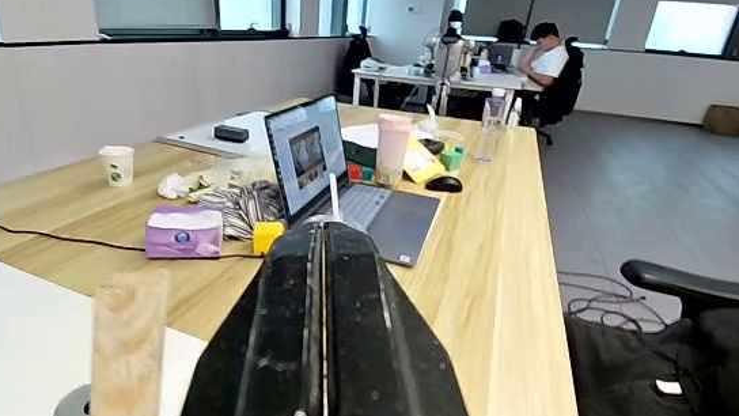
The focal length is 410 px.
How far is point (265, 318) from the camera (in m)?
0.063
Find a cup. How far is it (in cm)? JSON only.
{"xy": [116, 157], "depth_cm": 102.7}
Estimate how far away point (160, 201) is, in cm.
97.5
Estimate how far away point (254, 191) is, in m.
0.952
